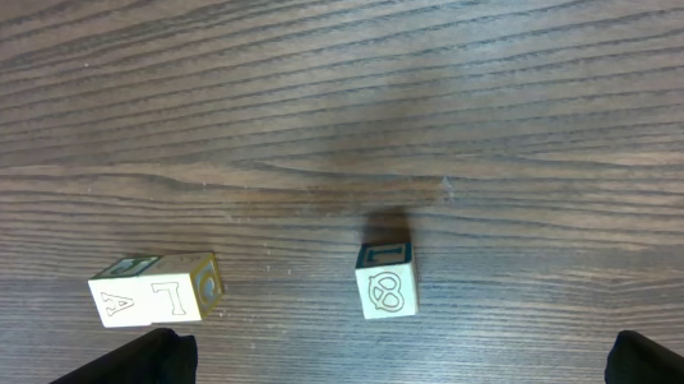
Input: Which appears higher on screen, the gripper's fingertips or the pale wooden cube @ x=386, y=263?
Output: The pale wooden cube @ x=386, y=263.
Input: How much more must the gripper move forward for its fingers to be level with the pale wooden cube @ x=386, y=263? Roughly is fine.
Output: 11 cm.
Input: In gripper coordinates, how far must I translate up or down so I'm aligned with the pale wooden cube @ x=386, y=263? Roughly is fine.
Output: 5 cm down.
